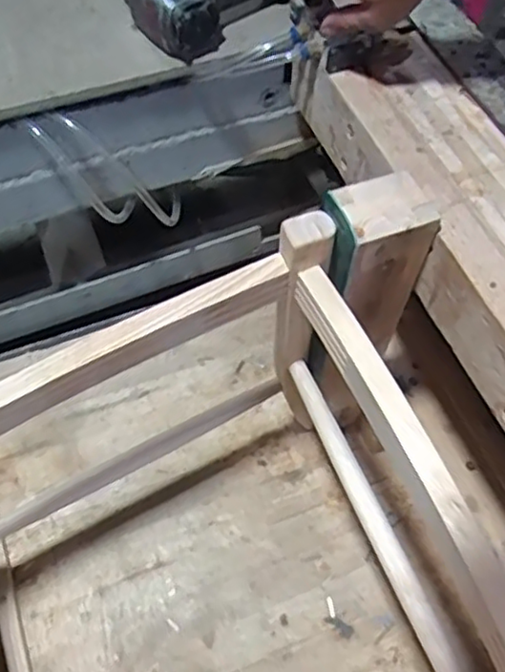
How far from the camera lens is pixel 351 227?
547 millimetres

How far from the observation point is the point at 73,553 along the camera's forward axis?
86.5cm

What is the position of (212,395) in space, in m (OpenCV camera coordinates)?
(-0.059, 0.087, 0.972)

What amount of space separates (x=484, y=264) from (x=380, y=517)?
260 millimetres

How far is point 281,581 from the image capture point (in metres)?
0.852

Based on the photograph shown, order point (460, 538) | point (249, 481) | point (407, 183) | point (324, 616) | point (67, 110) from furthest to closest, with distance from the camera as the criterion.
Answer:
point (249, 481), point (324, 616), point (67, 110), point (407, 183), point (460, 538)

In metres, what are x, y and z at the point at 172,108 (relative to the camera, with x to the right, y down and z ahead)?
(-0.093, -0.263, 0.759)

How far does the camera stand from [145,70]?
0.703 metres

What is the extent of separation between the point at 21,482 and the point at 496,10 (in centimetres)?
184.0

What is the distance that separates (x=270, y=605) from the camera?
32.94 inches

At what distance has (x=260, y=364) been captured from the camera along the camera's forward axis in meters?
1.008

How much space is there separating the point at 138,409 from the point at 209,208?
563mm

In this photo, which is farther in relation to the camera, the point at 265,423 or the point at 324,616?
the point at 265,423

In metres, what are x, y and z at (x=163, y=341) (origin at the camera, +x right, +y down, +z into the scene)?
(-0.076, 0.004, 0.569)

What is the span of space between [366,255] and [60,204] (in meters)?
0.417

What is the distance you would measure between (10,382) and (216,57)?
414 millimetres

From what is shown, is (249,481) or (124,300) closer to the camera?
(249,481)

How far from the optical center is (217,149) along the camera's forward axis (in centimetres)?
82.8

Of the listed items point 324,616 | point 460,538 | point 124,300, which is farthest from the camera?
point 124,300

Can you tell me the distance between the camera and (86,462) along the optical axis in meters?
0.924

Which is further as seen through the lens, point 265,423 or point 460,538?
point 265,423

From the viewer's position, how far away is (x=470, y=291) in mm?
554

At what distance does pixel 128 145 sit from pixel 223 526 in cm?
50.1
